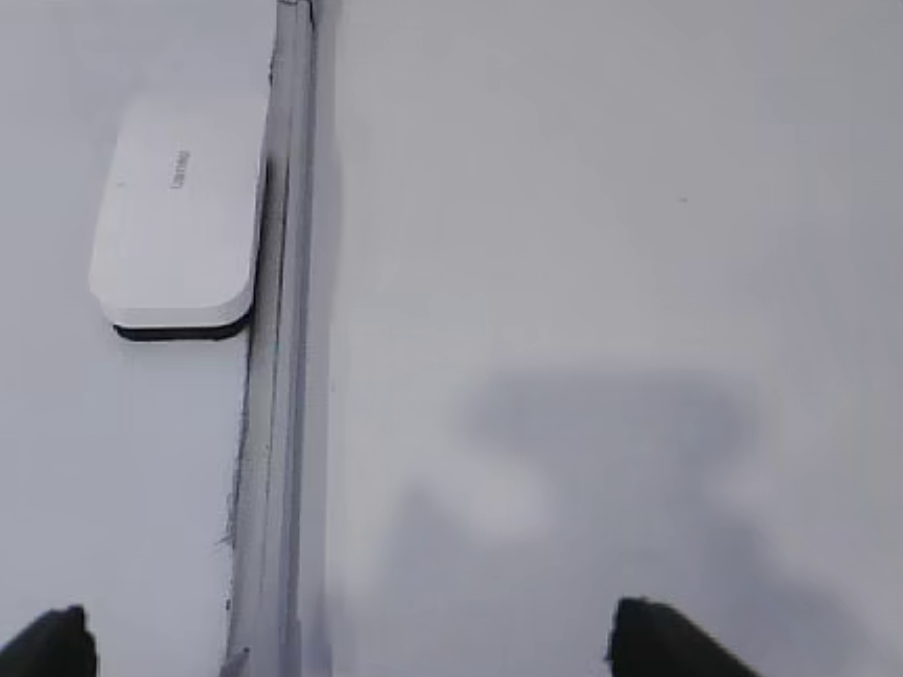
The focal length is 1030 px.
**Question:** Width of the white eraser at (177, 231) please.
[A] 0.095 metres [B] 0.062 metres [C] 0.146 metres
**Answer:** B

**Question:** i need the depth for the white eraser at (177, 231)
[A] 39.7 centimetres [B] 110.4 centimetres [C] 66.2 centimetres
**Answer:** A

